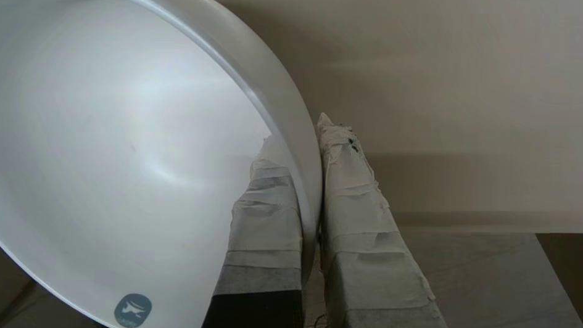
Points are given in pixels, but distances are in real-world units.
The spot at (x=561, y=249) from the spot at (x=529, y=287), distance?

95 centimeters

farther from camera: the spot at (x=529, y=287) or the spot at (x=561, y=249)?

the spot at (x=529, y=287)

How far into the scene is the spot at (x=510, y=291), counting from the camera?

141 centimeters

